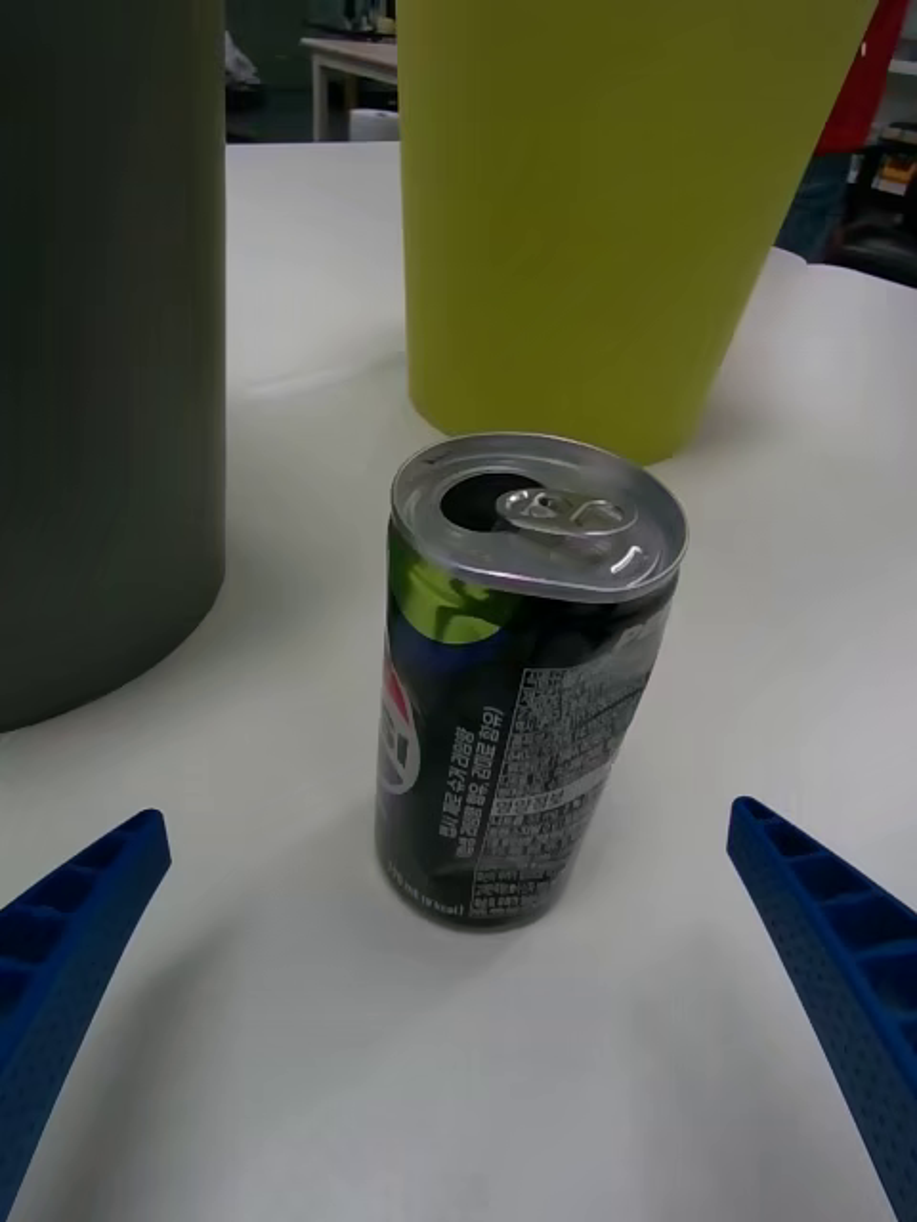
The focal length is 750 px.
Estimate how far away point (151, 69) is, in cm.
14.6
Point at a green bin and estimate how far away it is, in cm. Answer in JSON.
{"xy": [614, 210], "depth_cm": 27.7}
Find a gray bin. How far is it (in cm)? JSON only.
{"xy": [104, 344], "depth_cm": 16.4}
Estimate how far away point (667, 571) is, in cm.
12.2
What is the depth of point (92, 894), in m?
0.123
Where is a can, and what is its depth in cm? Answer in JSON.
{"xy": [522, 678], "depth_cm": 12.3}
